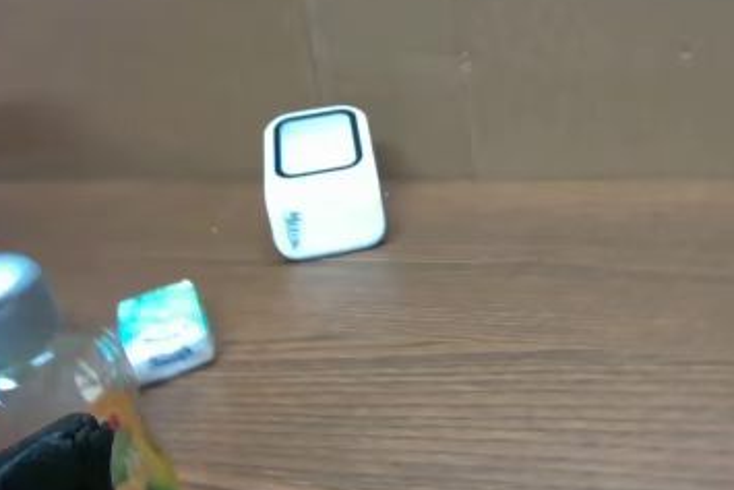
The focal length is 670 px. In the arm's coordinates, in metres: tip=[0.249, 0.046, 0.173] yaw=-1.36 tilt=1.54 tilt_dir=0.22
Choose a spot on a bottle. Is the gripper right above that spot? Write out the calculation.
Bottle: at (42, 373)
Where the gripper would land: below the picture
Error right in the picture ≈ -0.149 m
Error up in the picture ≈ 0.103 m
Picture right, in the arm's axes = (cos(yaw), sin(yaw)) = (cos(-1.36), sin(-1.36)) = (0.209, -0.978)
Picture up, in the arm's axes = (-sin(yaw), cos(yaw)) = (0.978, 0.209)
Move = error right · picture right + error up · picture up = -0.149 · (0.209, -0.978) + 0.103 · (0.978, 0.209) = (0.070, 0.167) m
New position = tip + move = (0.249, 0.046) + (0.070, 0.167) = (0.319, 0.213) m
Distance to move = √(0.070² + 0.167²) = 0.181 m
Lined up (within 0.02 m)? 0.181 ≥ 0.02, so no
